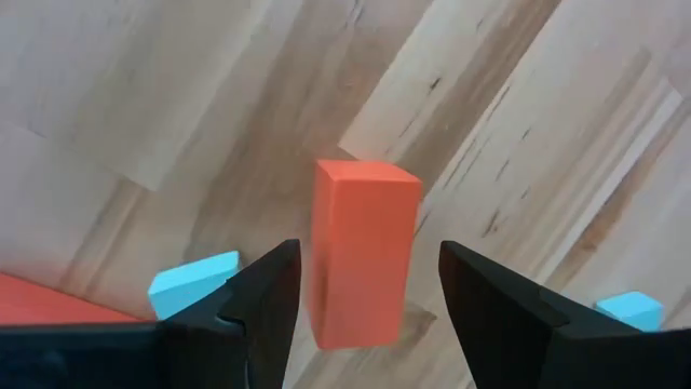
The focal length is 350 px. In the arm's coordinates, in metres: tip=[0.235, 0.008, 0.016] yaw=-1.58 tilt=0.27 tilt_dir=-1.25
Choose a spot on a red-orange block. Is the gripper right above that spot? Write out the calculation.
Red-orange block: at (362, 254)
Spot straight below the gripper: (380, 258)
Error right in the image ≈ -0.008 m
Error up in the image ≈ 0.005 m
Image right, in the arm's axes = (cos(yaw), sin(yaw)) = (cos(-1.58), sin(-1.58)) = (-0.009, -1.000)
Image up, in the arm's axes = (-sin(yaw), cos(yaw)) = (1.000, -0.009)
Move = error right · image right + error up · image up = -0.008 · (-0.009, -1.000) + 0.005 · (1.000, -0.009) = (0.005, 0.008) m
Target = tip + move = (0.235, 0.008) + (0.005, 0.008) = (0.240, 0.016) m
Length of the move = √(0.005² + 0.008²) = 0.009 m
Lined up (within 0.02 m)? 0.009 < 0.02, so yes
